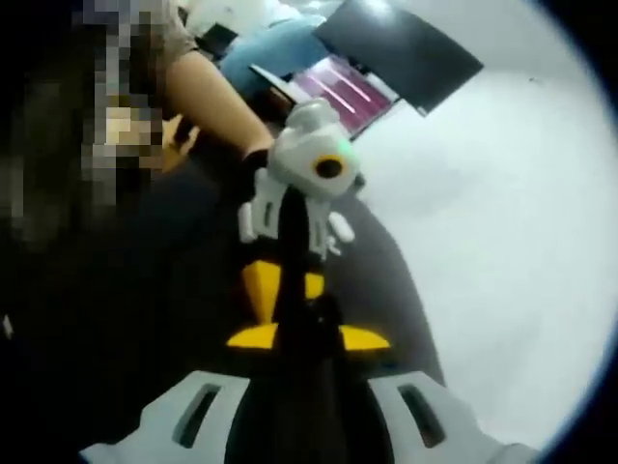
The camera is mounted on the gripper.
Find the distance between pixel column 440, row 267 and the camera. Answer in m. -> 0.625 metres.
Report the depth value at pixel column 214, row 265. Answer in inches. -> 5.8 inches.
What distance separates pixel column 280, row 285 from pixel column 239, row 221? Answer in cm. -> 6.1 centimetres.
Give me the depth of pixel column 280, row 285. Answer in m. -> 0.151 metres.
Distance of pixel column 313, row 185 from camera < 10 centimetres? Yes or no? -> No.
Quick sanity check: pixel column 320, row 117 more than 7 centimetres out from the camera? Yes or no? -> Yes.
